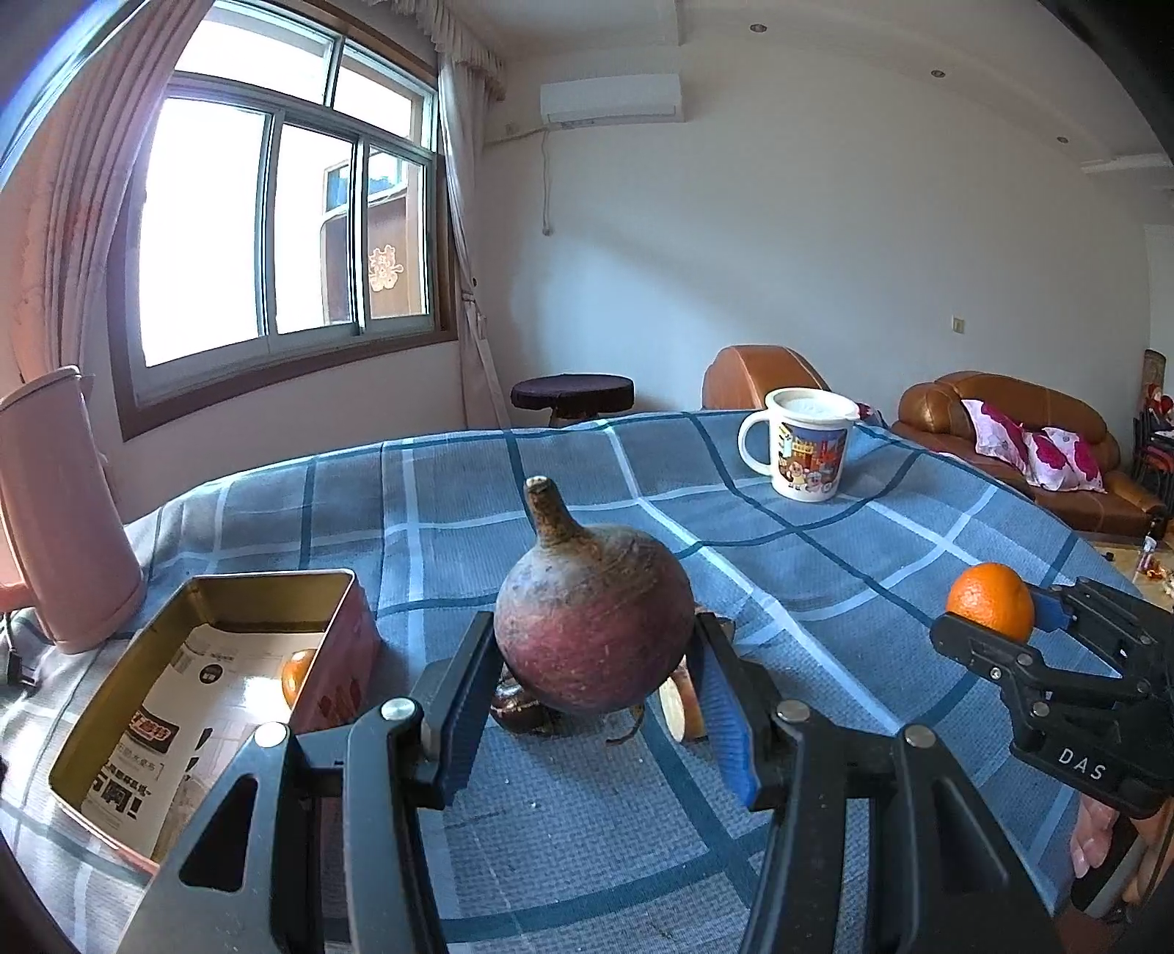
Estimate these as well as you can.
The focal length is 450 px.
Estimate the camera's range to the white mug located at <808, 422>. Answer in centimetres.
38
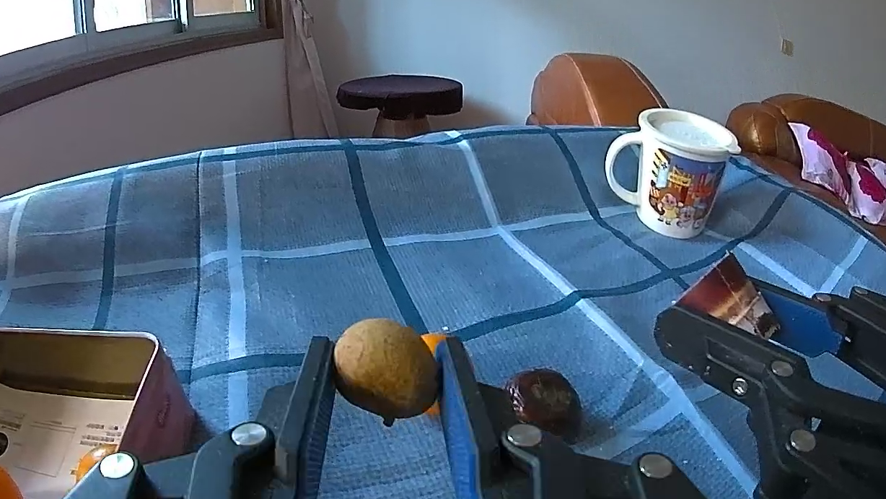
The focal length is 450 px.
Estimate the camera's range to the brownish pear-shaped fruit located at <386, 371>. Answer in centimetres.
10
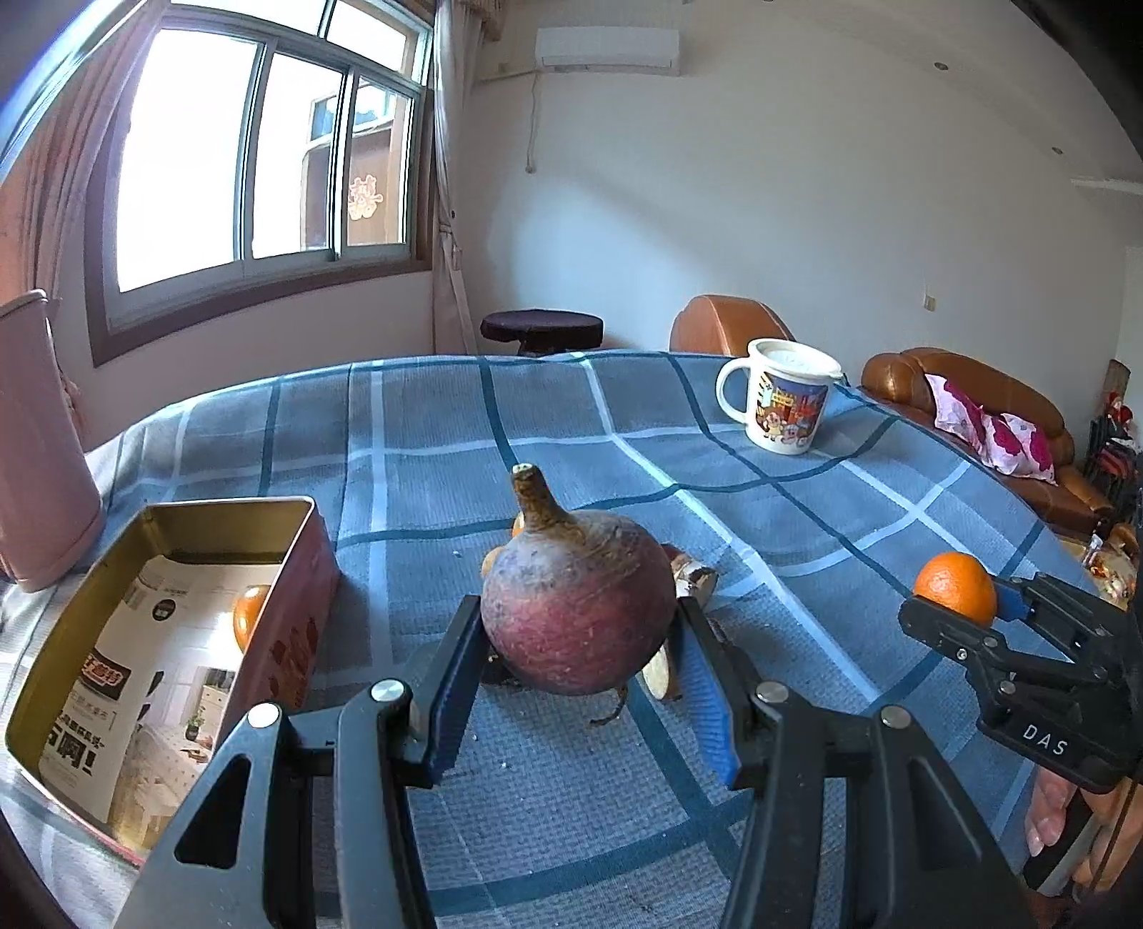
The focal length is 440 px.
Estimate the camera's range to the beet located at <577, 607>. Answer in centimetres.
9
